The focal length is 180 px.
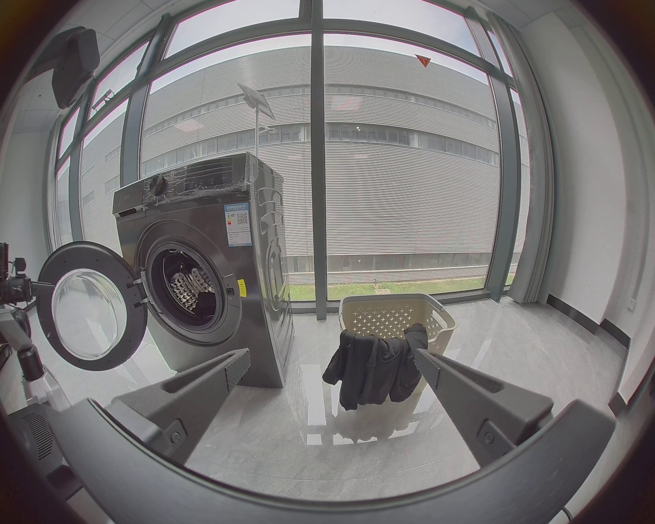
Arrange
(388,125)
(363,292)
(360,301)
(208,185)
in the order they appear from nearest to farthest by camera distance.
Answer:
(208,185), (360,301), (388,125), (363,292)

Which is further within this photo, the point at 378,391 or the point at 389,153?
the point at 389,153

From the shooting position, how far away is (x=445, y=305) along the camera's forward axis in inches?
48.36

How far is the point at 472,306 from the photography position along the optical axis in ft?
3.849

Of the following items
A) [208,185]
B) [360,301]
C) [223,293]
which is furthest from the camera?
[360,301]

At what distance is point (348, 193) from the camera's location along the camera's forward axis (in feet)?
3.282

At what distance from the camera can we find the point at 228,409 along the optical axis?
509mm

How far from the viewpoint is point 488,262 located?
121.1 cm

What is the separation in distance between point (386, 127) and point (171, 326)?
1496 mm

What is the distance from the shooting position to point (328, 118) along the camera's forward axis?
2.748 feet

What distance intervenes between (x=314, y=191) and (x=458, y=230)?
1057 mm

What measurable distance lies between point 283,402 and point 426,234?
124.6cm

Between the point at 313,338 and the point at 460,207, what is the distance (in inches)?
52.39

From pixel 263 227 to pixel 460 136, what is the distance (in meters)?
1.436

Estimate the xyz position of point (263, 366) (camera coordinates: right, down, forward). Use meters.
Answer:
(-0.243, 0.393, 0.577)

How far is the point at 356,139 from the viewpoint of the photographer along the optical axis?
2.971 ft

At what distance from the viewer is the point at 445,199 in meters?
1.037

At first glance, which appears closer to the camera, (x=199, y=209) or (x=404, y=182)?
(x=199, y=209)

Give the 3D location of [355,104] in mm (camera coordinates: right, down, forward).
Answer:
(160, -929, 829)

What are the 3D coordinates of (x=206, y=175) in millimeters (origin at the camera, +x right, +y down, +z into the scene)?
(-322, -228, 380)

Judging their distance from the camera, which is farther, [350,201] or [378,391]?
[350,201]

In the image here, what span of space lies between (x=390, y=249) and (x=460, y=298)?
789 millimetres

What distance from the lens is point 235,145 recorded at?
0.909 meters
